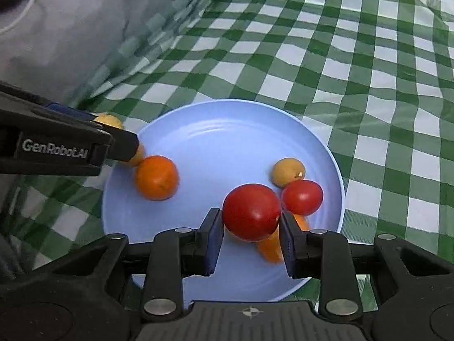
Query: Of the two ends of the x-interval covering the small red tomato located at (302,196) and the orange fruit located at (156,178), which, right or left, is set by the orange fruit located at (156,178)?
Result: Left
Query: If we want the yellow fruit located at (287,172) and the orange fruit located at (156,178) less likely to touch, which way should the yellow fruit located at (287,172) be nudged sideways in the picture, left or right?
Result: Right
